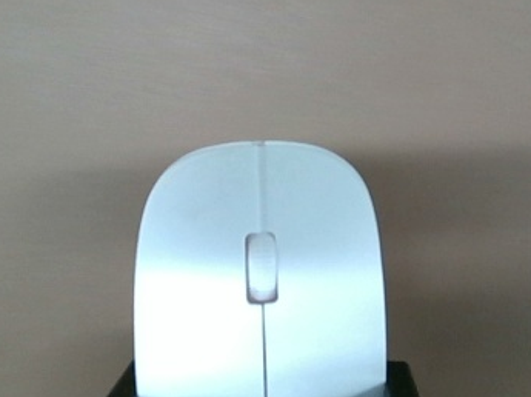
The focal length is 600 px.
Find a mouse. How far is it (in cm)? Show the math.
Pixel: (260, 296)
Endpoints: (134, 334), (385, 334)
Apparent size = 385 - 134 = 251 px
Real size ≈ 5.5 cm
Distance from the camera = focal length × real size / apparent size = 600 × 5.5 / 251 = 13.1 cm
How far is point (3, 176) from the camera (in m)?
0.210
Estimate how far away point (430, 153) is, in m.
0.217
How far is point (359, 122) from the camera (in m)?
0.215
